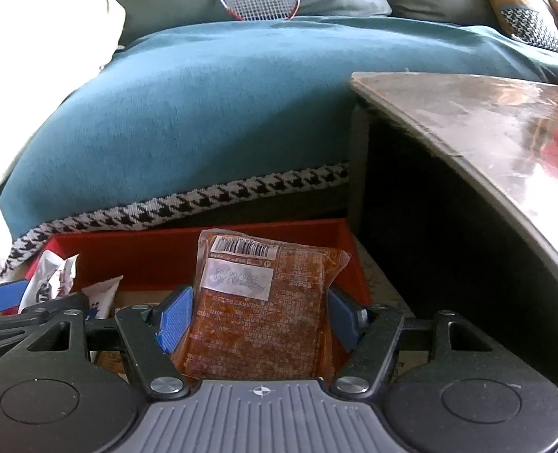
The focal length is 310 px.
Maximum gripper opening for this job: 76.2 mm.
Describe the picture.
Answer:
A gripper with blue pads is around a clear-wrapped brown packet with a barcode label, in front of a red container, with a blue cushion behind and a grey table-like surface to the right.
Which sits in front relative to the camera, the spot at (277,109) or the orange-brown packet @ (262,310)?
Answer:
I'd say the orange-brown packet @ (262,310).
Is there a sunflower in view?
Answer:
No, there isn't.
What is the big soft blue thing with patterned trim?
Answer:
It looks like a blue cushion with a black-and-white trim.
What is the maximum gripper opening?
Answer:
76.2 mm.
